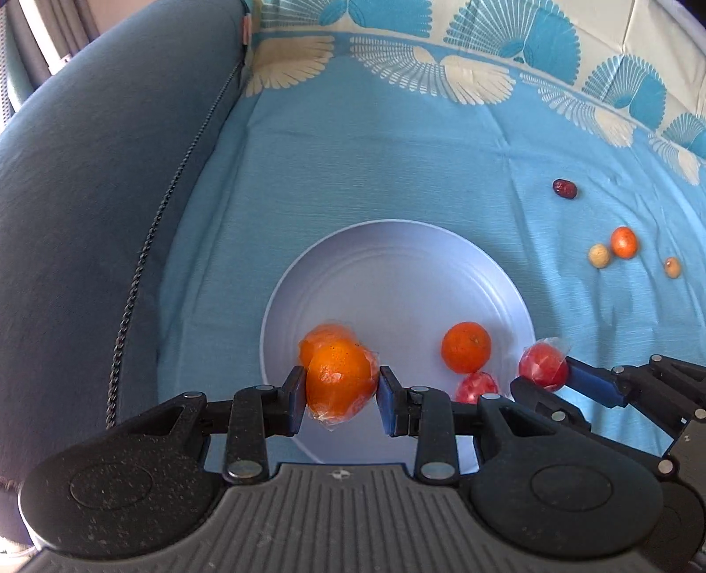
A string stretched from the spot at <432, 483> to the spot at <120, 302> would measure 217 mm.
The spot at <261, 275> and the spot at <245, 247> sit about 31 mm from each other.
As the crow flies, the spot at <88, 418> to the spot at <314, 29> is 543 mm.
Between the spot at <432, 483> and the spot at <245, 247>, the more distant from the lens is the spot at <245, 247>.
